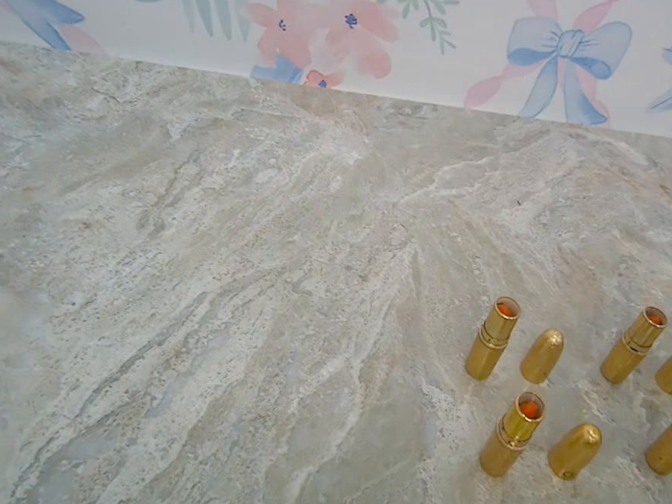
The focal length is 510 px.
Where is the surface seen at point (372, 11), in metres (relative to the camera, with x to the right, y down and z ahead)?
(0.041, -0.225, 0.519)

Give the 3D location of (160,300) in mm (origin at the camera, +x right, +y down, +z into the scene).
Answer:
(-102, 28, 343)

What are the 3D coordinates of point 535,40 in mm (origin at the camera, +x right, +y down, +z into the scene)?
(220, -217, 532)

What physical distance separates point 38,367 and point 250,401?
0.361 feet

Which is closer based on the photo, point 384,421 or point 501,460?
point 501,460

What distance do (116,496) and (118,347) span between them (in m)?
0.08

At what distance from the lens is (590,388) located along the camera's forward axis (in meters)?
0.32

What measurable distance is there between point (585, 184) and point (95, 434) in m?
0.45

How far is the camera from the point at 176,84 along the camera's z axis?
1.666 feet

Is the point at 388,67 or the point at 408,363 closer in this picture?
the point at 408,363

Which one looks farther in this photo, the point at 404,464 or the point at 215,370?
the point at 215,370

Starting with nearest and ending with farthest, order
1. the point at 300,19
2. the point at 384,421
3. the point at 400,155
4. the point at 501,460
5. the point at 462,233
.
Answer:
the point at 501,460
the point at 384,421
the point at 462,233
the point at 400,155
the point at 300,19

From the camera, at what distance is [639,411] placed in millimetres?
316

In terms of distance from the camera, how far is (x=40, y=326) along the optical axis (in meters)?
0.33

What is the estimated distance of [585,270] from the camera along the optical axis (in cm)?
40.3

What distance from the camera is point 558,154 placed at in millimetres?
516

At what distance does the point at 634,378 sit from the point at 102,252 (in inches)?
14.51

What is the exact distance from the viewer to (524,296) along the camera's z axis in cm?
37.6

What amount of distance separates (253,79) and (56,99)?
0.16 metres

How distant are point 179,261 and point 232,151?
0.400 feet

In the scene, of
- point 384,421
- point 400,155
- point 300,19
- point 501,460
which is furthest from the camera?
point 300,19

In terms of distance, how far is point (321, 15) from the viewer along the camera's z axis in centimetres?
52.2

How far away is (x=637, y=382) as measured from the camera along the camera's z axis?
33.2cm
